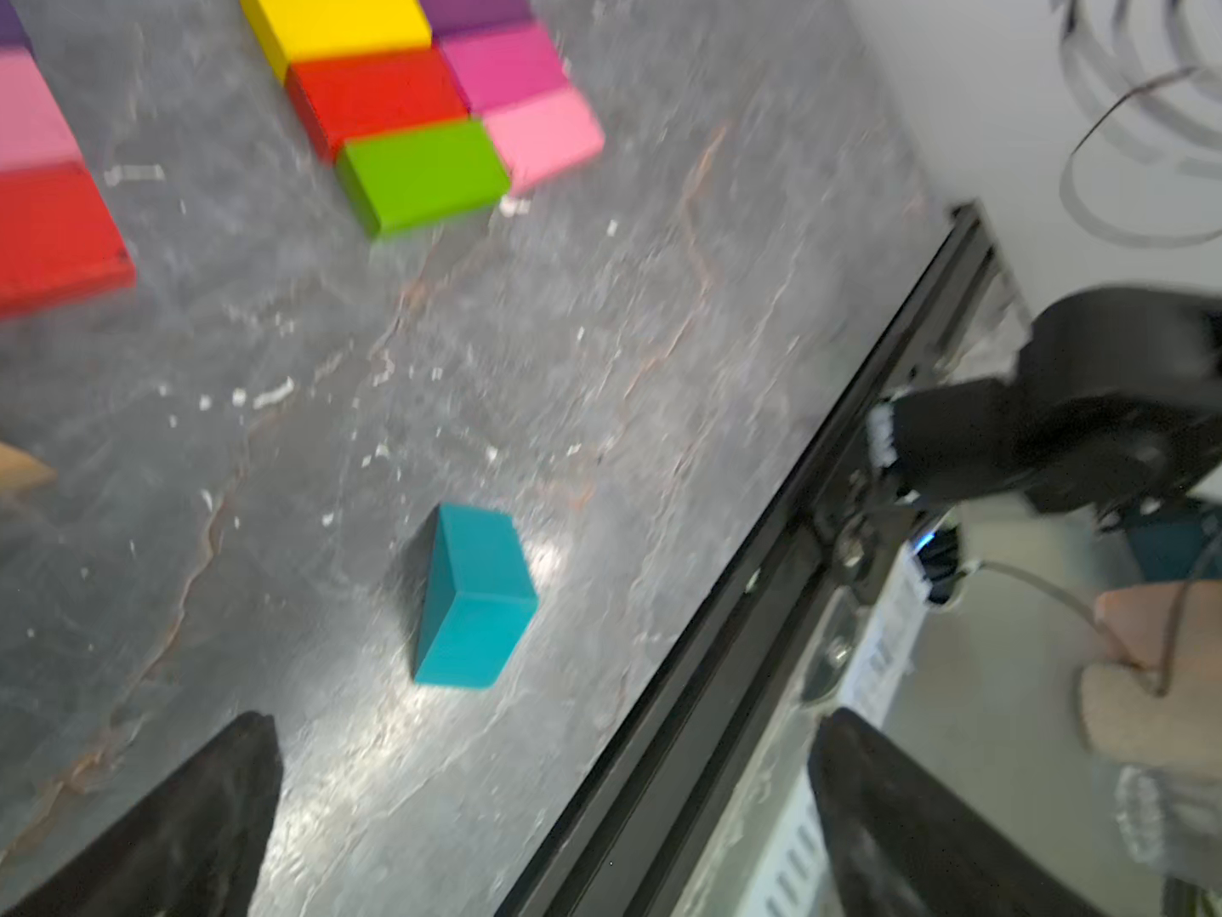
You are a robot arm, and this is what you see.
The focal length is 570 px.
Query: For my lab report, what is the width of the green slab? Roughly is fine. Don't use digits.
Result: three centimetres
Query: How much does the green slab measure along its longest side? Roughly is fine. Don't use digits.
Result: six centimetres
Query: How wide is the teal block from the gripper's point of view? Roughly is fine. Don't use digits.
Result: four centimetres
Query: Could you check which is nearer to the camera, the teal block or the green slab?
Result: the teal block
